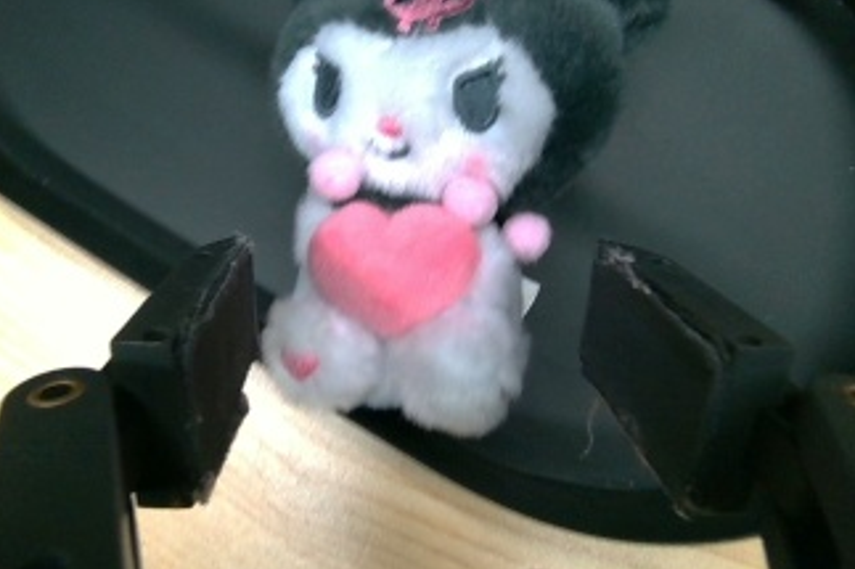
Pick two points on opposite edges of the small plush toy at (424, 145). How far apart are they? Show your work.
Actual size ≈ 6.0 cm
Edges: (279, 89), (550, 195)
Apparent size = sqrt((550 - 279)^2 + (195 - 89)^2) = 291 px
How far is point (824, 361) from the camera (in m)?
0.141
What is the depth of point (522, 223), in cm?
11.6
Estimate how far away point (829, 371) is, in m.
0.141
